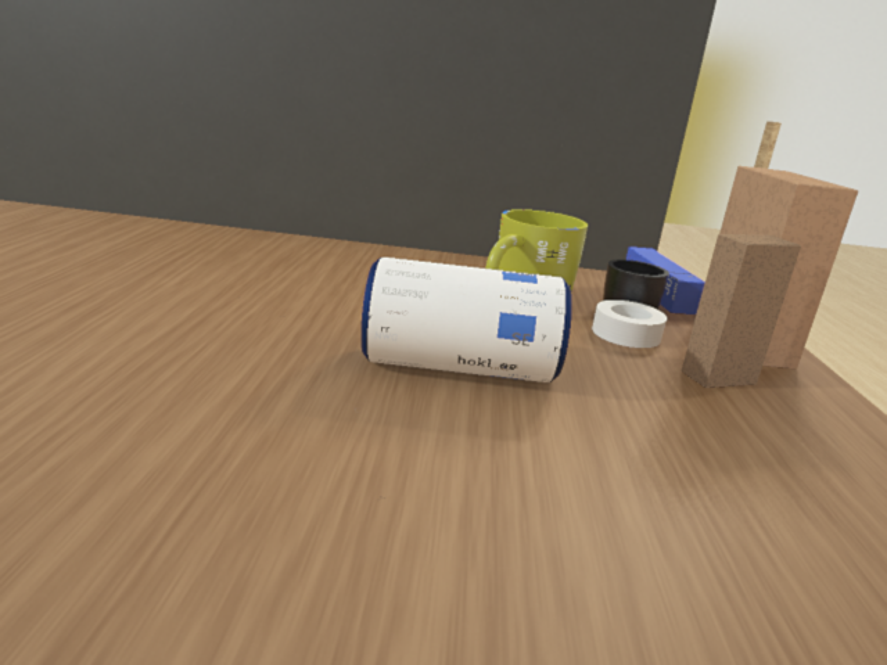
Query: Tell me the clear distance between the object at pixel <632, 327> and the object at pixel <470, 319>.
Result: 7.2 centimetres.
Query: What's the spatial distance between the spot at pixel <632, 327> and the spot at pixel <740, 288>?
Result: 9.1 centimetres.
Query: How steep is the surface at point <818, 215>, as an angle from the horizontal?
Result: 90°.
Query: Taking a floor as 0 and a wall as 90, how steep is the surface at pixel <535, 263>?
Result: 87°.
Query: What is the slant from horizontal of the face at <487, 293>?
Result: 38°.
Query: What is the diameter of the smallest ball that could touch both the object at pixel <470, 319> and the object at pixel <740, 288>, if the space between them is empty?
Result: 9.3 centimetres.
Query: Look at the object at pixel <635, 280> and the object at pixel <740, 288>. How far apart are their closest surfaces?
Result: 9.1 centimetres.
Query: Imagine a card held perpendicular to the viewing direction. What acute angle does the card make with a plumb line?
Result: 22°.
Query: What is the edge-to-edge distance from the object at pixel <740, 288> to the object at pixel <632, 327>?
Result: 4.1 centimetres.
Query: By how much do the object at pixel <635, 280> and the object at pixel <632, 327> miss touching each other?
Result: 0.9 centimetres.
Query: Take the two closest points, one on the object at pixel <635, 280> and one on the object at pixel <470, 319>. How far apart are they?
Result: 12.6 centimetres.
